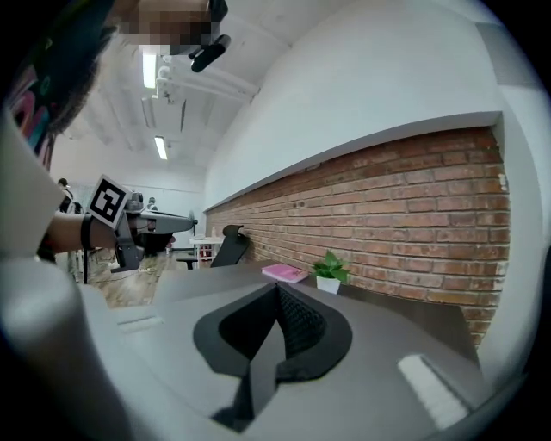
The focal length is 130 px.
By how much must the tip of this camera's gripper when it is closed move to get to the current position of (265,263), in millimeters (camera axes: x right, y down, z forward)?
(-80, 292, 832)

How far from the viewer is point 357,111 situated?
41.9 cm

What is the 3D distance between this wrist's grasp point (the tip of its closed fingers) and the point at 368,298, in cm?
56.5

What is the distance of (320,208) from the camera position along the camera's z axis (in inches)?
28.92

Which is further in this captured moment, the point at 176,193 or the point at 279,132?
the point at 176,193

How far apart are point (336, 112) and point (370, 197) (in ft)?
1.477

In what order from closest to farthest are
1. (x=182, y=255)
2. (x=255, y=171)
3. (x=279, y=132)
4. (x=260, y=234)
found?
(x=279, y=132), (x=255, y=171), (x=260, y=234), (x=182, y=255)

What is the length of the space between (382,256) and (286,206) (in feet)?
2.272

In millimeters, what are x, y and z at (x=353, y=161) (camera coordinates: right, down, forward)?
(391, -290, 580)

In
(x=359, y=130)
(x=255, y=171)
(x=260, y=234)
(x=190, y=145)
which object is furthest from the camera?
(x=190, y=145)

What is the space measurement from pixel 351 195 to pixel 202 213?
444.8cm

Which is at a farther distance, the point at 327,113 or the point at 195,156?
the point at 195,156

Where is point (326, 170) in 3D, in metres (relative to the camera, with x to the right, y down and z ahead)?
(0.290, -0.281, 0.708)

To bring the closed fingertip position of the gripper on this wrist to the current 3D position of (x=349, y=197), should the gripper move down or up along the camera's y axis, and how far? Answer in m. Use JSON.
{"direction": "up", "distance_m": 0.156}

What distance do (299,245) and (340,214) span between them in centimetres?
34.5

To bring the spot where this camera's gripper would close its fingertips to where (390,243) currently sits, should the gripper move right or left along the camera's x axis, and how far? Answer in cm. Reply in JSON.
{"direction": "right", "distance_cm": 48.2}

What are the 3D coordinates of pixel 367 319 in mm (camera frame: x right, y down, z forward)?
(286, 325, 299)

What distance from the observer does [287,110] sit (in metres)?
0.792

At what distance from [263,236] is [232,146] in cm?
148.1

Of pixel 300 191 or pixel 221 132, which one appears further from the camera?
pixel 221 132

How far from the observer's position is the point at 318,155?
24.29 inches

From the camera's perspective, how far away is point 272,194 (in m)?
1.120

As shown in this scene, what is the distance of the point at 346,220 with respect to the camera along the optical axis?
0.609 meters

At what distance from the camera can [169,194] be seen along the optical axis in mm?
3367

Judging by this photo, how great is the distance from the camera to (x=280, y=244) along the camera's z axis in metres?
1.001

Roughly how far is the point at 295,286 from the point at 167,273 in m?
0.732

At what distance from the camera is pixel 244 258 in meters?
1.493
